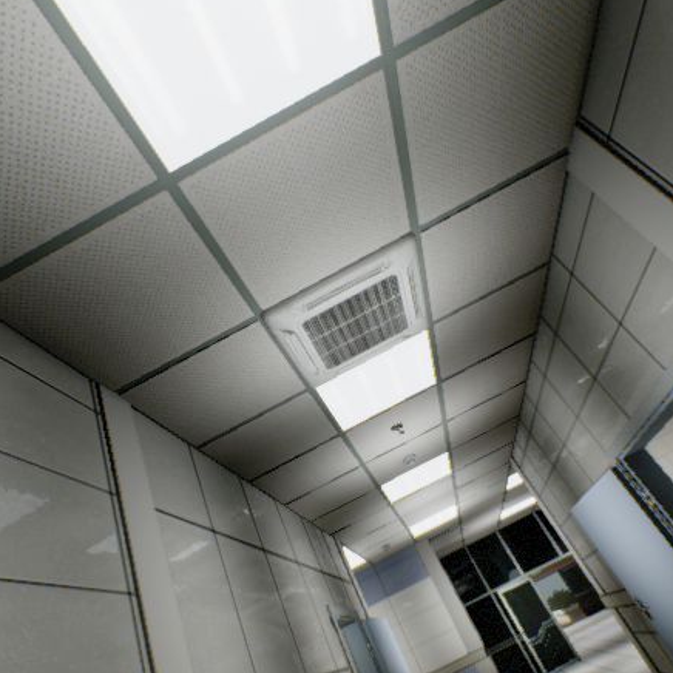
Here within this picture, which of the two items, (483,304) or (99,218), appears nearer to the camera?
(99,218)

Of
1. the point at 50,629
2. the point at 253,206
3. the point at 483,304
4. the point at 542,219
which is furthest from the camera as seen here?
the point at 483,304

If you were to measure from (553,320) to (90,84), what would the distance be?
367 cm

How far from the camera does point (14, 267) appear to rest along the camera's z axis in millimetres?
2032

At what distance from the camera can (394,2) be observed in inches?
75.8

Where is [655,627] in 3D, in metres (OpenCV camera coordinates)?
(3.06, 2.82, 4.66)

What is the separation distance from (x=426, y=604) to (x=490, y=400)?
598cm

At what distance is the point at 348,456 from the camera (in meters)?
4.98

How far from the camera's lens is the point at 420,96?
2259 millimetres

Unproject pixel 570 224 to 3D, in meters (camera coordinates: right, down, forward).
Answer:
(1.50, -0.70, 3.32)

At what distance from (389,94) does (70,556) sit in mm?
2278

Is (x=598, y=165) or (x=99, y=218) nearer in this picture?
(x=99, y=218)

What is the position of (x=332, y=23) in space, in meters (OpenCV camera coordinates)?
(-0.02, -1.11, 1.88)

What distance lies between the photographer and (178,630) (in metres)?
2.15

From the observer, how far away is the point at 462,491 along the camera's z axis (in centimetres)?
815

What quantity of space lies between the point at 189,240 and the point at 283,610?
2921mm

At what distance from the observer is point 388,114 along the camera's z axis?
226 cm

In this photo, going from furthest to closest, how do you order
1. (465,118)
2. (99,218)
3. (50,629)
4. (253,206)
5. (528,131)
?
1. (528,131)
2. (465,118)
3. (253,206)
4. (99,218)
5. (50,629)

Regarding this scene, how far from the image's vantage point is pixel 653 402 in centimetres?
331

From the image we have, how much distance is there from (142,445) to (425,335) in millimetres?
2159

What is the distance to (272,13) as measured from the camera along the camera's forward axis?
5.81 ft

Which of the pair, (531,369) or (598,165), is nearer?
(598,165)

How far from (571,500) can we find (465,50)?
17.9 feet
